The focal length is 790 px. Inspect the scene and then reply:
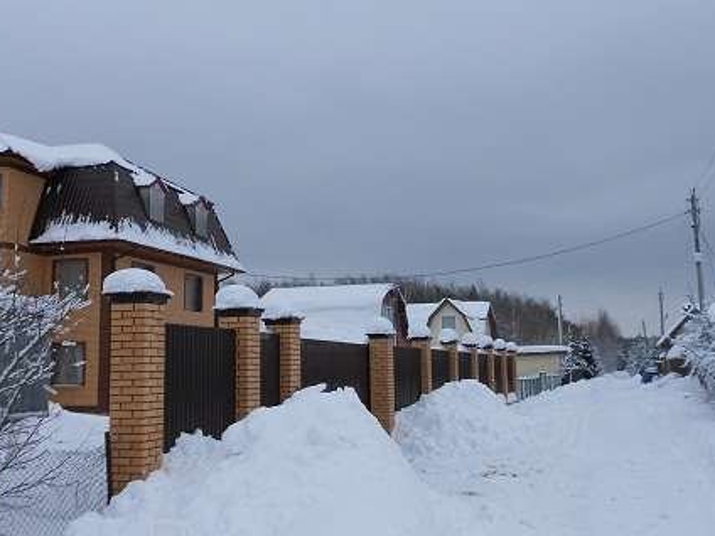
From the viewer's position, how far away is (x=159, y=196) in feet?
85.7

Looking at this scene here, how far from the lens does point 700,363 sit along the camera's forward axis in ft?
73.0

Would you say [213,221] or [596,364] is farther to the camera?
[596,364]

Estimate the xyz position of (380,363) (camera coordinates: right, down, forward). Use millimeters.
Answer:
(440, 1847, 15376)

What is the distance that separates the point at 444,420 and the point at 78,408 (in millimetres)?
11018

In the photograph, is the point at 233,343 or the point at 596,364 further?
the point at 596,364

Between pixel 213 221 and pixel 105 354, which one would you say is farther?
pixel 213 221

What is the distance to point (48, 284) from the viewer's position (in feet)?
77.2

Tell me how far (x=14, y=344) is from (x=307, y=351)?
6.20 meters

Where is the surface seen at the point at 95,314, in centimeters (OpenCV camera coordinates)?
(-743, 131, 2239)

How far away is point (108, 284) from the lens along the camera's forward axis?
24.5 ft

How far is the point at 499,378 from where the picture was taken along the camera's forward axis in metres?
32.1

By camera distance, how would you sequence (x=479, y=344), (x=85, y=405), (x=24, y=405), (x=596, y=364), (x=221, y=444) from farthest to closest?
(x=596, y=364), (x=479, y=344), (x=85, y=405), (x=221, y=444), (x=24, y=405)

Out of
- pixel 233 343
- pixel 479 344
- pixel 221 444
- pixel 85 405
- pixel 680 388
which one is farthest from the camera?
pixel 680 388

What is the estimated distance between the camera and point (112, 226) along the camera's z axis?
74.4 ft

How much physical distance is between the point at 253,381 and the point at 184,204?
19723 mm

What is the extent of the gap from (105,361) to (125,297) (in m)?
16.0

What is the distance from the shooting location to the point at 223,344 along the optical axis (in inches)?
363

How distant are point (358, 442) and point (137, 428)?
2.40 m

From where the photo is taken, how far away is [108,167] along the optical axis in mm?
24018

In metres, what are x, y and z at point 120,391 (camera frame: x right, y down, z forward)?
(-2.18, 1.14, 7.31)

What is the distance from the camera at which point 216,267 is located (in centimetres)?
2929

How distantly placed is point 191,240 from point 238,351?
1872 cm
